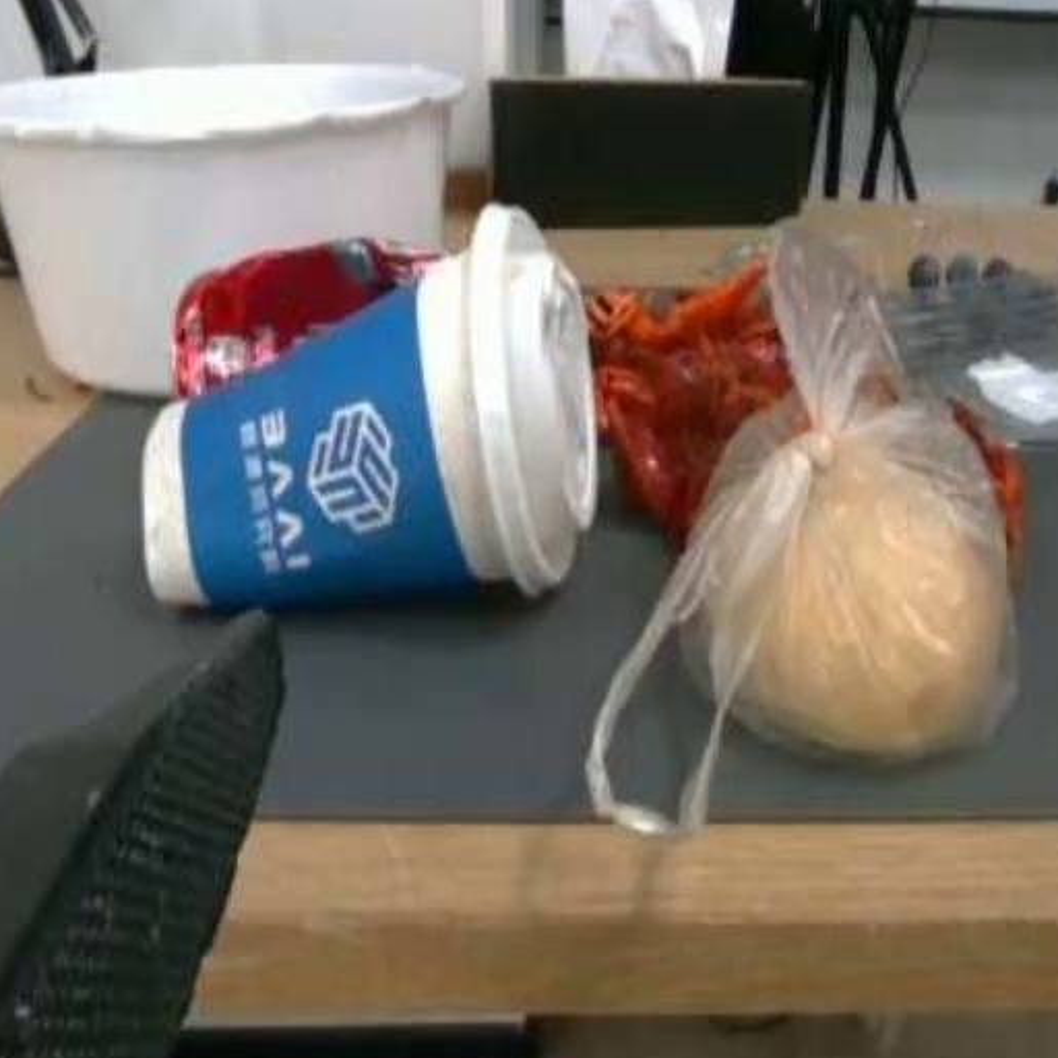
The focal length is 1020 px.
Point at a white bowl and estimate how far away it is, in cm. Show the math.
Position in the image: (205, 193)
Opposite edges: (14, 244), (440, 208)
Span in pixels = √((440 - 14)² + (244 - 208)²) = 428 px
True span ≈ 18.0 cm
Depth = focal length × true span / span in pixels = 1020 × 18.0 / 428 = 42.9 cm
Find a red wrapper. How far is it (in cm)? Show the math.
Position in the image: (271, 306)
Opposite edges: (174, 347), (392, 244)
Span in pixels = √((392 - 174)² + (347 - 244)²) = 241 px
True span ≈ 8.1 cm
Depth = focal length × true span / span in pixels = 1020 × 8.1 / 241 = 34.3 cm
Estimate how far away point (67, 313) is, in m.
0.43
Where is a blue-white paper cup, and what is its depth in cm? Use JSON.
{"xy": [370, 430], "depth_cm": 28.0}
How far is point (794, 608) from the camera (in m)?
0.25
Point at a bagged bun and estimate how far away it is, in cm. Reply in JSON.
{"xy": [858, 596], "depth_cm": 24.8}
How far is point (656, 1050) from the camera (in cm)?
119.7
